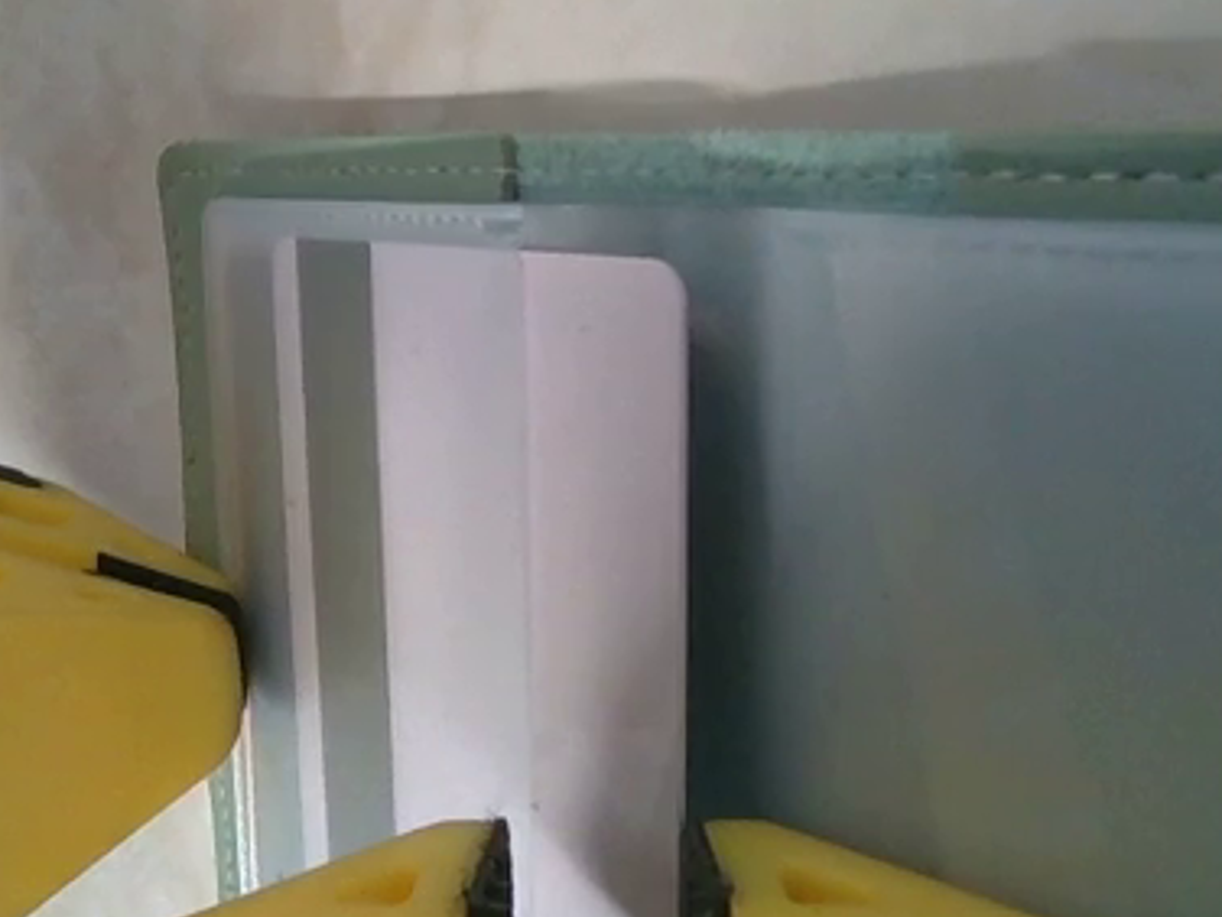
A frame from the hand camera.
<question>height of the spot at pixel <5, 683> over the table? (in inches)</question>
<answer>1.6 inches</answer>
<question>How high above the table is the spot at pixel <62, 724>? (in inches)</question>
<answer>1.4 inches</answer>
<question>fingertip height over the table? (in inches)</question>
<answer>0.6 inches</answer>
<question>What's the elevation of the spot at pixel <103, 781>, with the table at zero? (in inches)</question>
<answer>1.2 inches</answer>
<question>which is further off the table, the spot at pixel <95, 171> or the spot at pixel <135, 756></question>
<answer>the spot at pixel <135, 756></answer>
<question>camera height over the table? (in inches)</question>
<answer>3.0 inches</answer>
